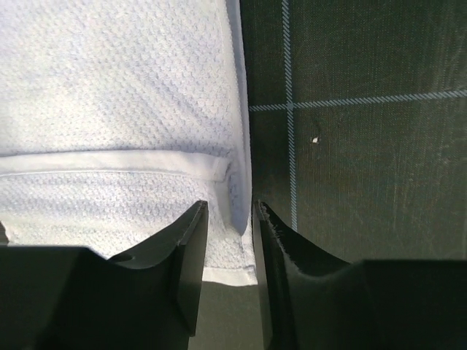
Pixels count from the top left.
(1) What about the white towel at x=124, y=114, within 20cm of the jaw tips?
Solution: yep
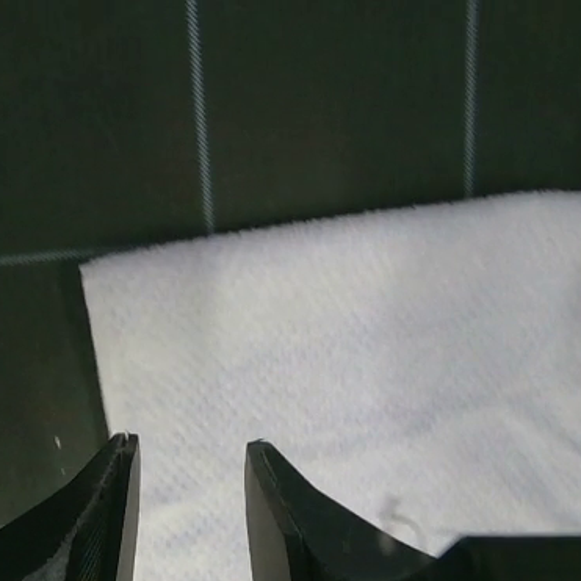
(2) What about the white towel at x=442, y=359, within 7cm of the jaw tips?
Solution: nope
